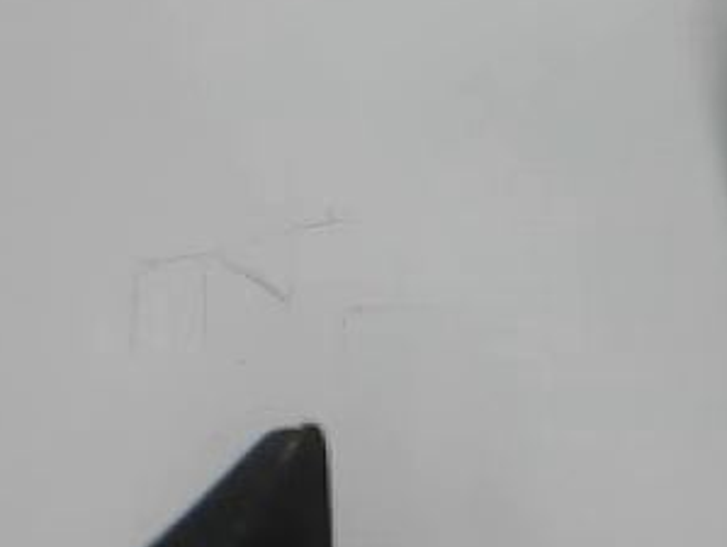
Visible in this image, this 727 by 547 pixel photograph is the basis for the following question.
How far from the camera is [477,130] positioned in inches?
18.62

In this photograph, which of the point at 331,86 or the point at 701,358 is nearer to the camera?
the point at 701,358

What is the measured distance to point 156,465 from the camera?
0.415 m

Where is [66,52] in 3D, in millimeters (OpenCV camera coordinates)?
(-126, -96, 533)

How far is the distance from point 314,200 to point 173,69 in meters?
0.099

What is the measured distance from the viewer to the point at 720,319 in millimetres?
406

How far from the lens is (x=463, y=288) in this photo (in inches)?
17.03

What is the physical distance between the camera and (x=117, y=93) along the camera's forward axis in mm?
515

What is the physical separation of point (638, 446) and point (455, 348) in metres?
0.072

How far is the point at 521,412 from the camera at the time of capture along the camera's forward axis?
40.1cm

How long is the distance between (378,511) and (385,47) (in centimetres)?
20.7

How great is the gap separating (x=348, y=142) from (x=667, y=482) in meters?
0.188

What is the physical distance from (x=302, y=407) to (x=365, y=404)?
0.022m

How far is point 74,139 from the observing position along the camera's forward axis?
50.3cm

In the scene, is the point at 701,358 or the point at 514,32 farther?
the point at 514,32

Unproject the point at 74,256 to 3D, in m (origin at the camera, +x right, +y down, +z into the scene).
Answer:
(-0.107, -0.007, 0.470)

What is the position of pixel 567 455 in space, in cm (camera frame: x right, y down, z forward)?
(6.7, 6.0, 39.0)

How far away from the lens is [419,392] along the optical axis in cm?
41.2

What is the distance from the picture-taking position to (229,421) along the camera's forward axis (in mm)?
419

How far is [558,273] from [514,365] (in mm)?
40
